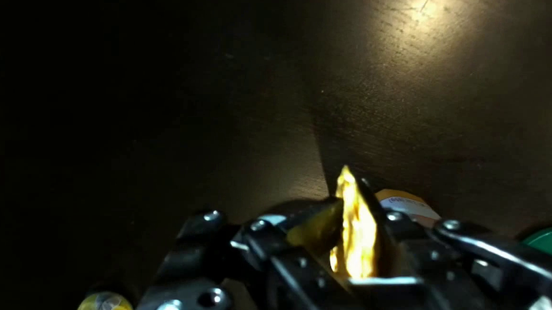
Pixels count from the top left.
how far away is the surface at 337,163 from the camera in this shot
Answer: It's roughly 12.1in from the lens.
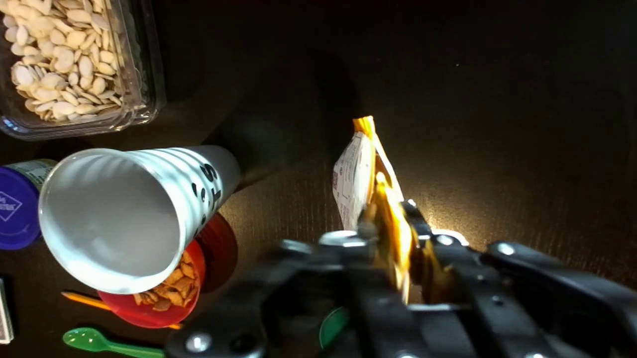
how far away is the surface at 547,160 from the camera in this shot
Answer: It's roughly 14.3in from the lens.
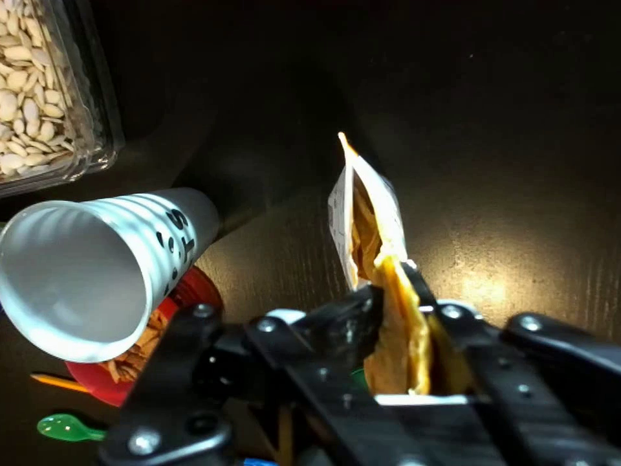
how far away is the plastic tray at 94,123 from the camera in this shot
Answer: It's roughly 15.5in from the lens.
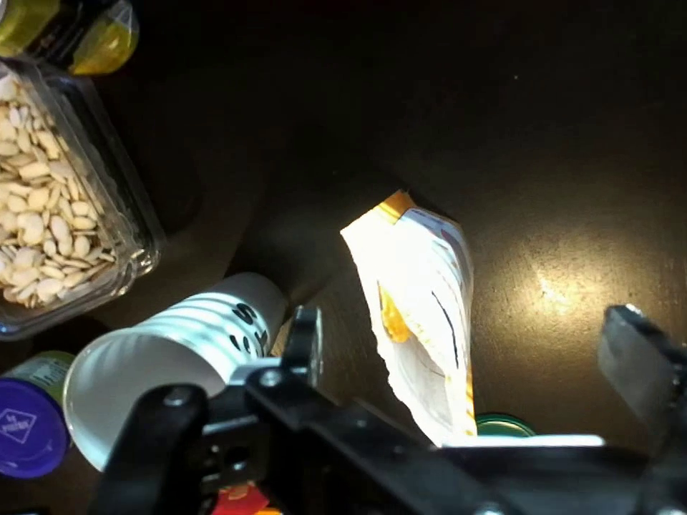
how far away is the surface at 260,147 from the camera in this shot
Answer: It's roughly 16.3in from the lens.
